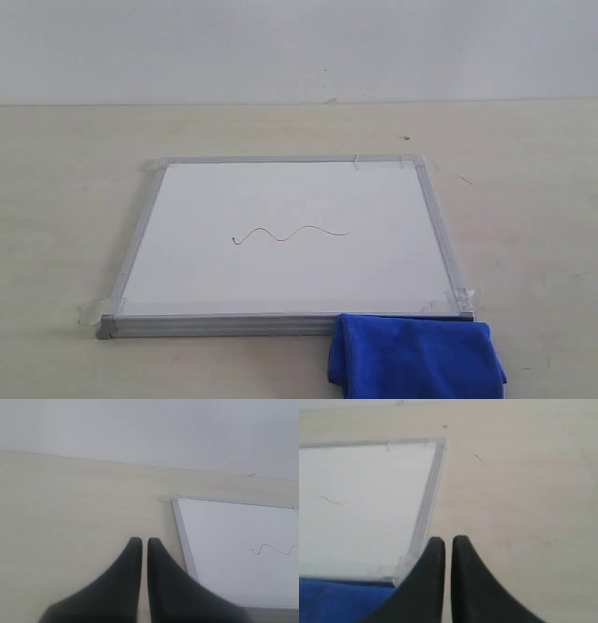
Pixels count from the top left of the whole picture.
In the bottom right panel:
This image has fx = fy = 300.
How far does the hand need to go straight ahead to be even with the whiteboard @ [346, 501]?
300 mm
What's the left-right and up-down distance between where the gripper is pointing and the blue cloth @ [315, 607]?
117 mm left, then 132 mm down
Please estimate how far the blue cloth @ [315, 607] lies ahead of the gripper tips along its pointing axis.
115 mm
